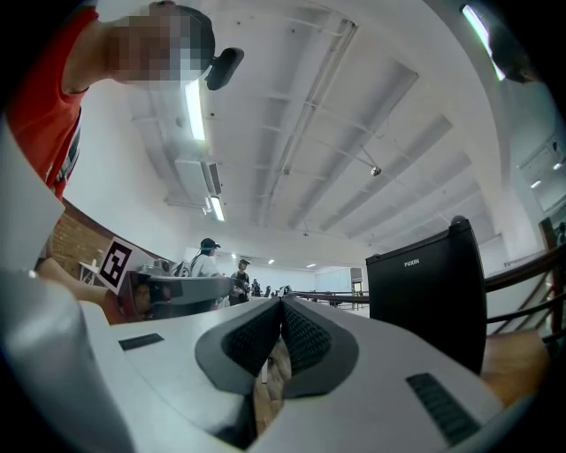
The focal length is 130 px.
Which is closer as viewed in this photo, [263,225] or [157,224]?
[157,224]

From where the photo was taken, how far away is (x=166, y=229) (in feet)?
10.525

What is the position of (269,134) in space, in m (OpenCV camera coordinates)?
(-0.237, -1.736, 2.152)

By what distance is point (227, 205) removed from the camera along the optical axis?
415.2 cm

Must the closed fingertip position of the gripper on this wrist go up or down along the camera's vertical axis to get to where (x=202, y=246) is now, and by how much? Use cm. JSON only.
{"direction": "down", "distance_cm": 18.5}

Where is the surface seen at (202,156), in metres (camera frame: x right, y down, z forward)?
(-1.455, -1.308, 2.035)

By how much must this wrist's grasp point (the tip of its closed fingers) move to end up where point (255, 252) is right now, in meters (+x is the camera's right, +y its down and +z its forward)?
(-1.114, 0.971, 5.304)

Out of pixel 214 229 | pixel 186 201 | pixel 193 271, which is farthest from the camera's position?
pixel 214 229

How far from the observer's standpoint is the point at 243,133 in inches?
83.17

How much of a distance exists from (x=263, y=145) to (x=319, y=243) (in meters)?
4.655

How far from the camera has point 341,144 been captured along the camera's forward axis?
230.1 centimetres

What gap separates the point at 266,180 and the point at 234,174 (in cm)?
80.4

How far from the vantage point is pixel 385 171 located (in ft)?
8.938

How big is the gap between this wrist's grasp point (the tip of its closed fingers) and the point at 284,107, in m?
2.569

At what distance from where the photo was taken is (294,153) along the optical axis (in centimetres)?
241.0

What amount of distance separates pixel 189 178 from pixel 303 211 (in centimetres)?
349.2

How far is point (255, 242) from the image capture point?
17.897ft

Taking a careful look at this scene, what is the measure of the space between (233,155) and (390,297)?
3.150 meters

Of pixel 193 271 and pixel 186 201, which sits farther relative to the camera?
pixel 186 201

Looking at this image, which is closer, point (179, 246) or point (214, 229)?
point (179, 246)

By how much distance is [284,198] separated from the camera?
402.3 cm

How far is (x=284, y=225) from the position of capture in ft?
18.382

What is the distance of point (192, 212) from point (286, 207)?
3.591 m

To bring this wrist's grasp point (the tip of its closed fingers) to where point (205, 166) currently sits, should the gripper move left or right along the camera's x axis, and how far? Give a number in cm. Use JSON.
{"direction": "left", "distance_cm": 136.1}

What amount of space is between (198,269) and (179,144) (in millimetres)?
2543

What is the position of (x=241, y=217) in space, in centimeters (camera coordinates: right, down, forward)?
(-149.7, -40.1, 481.8)

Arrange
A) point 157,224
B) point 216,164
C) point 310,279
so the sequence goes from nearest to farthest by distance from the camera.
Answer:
1. point 216,164
2. point 157,224
3. point 310,279
